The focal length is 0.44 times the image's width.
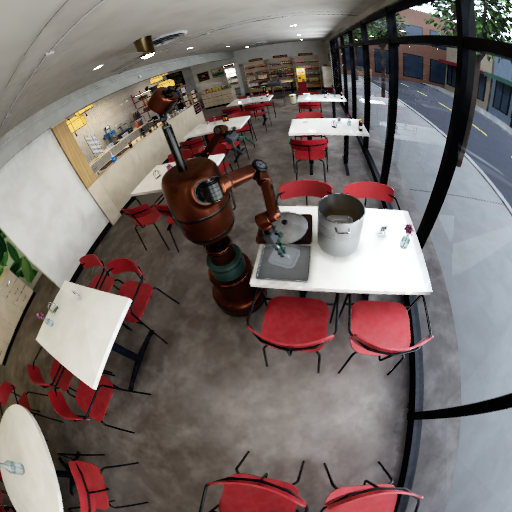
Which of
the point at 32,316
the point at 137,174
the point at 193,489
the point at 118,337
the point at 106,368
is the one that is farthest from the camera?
the point at 137,174

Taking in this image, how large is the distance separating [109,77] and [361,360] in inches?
231.49

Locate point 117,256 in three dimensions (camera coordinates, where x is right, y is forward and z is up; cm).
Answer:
(-218.1, 305.7, -0.8)

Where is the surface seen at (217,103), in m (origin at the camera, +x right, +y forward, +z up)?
(-1.772, 8.532, 7.019)

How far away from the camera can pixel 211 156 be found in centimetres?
280.4

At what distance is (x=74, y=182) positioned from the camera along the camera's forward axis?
2.746 m

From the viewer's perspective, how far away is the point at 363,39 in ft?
6.515

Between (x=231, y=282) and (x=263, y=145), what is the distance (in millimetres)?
3797

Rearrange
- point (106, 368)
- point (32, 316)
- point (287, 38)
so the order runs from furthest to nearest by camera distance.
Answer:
point (287, 38)
point (32, 316)
point (106, 368)

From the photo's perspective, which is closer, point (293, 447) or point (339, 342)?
point (293, 447)

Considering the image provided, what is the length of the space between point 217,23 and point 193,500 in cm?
528.6

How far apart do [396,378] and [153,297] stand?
2.626 meters

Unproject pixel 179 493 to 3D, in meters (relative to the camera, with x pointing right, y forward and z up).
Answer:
(-0.642, 1.023, -1.992)

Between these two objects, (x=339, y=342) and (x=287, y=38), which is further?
(x=287, y=38)

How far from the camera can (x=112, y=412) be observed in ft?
5.100

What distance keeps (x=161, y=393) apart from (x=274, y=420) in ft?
3.462

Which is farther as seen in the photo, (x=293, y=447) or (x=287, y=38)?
(x=287, y=38)

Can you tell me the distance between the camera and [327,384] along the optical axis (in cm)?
152.1

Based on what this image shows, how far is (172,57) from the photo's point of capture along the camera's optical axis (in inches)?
155.14

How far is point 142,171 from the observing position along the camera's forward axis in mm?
4295

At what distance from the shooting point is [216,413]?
1.515 meters

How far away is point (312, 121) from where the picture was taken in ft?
10.232

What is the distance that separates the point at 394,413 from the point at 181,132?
7.143 m
